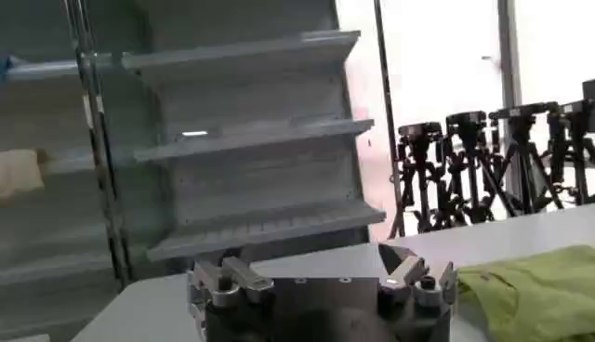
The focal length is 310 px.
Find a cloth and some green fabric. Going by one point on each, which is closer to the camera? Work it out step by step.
Cloth: pixel (21, 180), depth ≈ 103.9 cm
Green fabric: pixel (534, 292), depth ≈ 38.2 cm
Depths: 38.2 < 103.9
Closer: green fabric
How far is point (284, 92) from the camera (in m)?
1.50
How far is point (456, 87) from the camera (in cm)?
179.7
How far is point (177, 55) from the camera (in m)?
1.11
